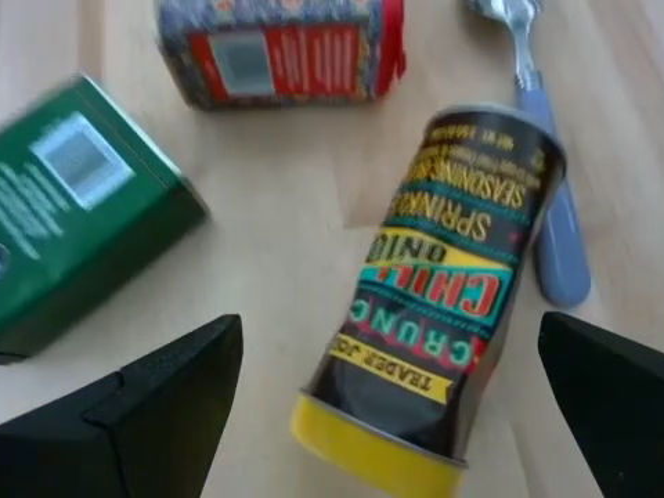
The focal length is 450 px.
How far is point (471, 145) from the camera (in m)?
0.132
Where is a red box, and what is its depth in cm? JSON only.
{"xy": [278, 50], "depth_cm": 16.0}
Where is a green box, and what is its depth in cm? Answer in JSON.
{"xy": [36, 220], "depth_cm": 14.0}
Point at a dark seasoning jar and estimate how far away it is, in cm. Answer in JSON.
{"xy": [450, 311], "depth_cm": 11.6}
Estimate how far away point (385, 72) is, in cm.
17.4
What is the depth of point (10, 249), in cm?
13.7
